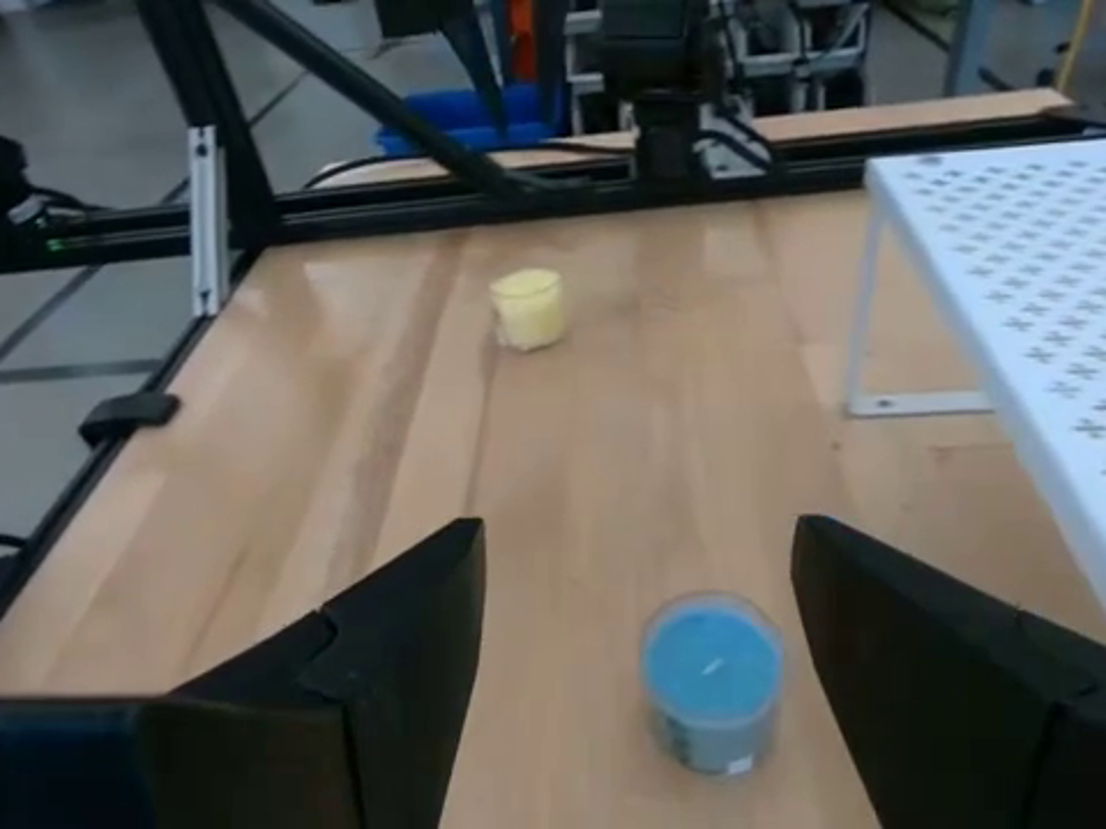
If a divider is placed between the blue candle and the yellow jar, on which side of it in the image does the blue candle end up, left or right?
right

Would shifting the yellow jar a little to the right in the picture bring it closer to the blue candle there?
yes

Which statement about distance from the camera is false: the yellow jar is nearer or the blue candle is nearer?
the yellow jar is nearer

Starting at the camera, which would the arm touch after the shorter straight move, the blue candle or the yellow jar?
the blue candle

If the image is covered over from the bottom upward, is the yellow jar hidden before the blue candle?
no

